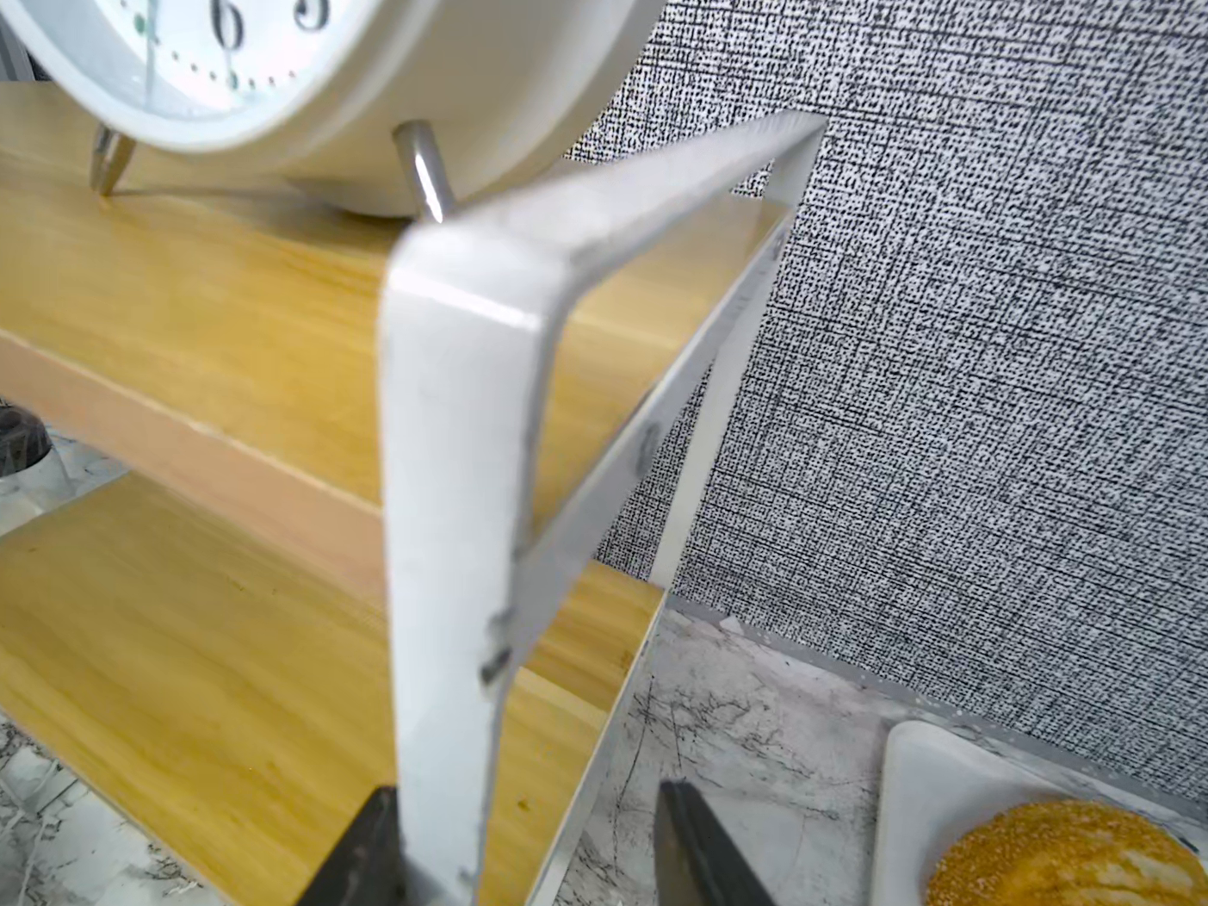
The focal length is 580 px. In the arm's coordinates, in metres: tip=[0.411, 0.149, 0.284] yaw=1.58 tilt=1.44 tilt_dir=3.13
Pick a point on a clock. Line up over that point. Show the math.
Clock: pixel (311, 91)
Going straight down, the gripper lands at: (538, 824)
Gap right in the picture ≈ -0.041 m
Gap up in the picture ≈ 0.041 m
Picture right, in the arm's axes = (cos(yaw), sin(yaw)) = (cos(1.58), sin(1.58)) = (-0.009, 1.000)
Picture up, in the arm's axes = (-sin(yaw), cos(yaw)) = (-1.000, -0.009)
Move = gap right × picture right + gap up × picture up = -0.041 × (-0.009, 1.000) + 0.041 × (-1.000, -0.009) = (-0.041, -0.041) m
Goal = tip + move = (0.411, 0.149) + (-0.041, -0.041) = (0.370, 0.108) m
Distance to move = √((-0.041)² + (-0.041)²) = 0.058 m
Lined up to begin with (within 0.02 m)? 0.058 ≥ 0.02, so no
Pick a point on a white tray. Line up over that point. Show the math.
White tray: pixel (948, 784)
Going straight down, the gripper lands at: (538, 824)
Gap right in the picture ≈ 0.313 m
Gap up in the picture ≈ 0.179 m
Picture right, in the arm's axes = (cos(yaw), sin(yaw)) = (cos(1.58), sin(1.58)) = (-0.009, 1.000)
Picture up, in the arm's axes = (-sin(yaw), cos(yaw)) = (-1.000, -0.009)
Move = gap right × picture right + gap up × picture up = 0.313 × (-0.009, 1.000) + 0.179 × (-1.000, -0.009) = (-0.182, 0.311) m
Goal = tip + move = (0.411, 0.149) + (-0.182, 0.311) = (0.229, 0.460) m
Distance to move = √((-0.182)² + 0.311²) = 0.360 m
Lined up to begin with (within 0.02 m)? 0.360 ≥ 0.02, so no
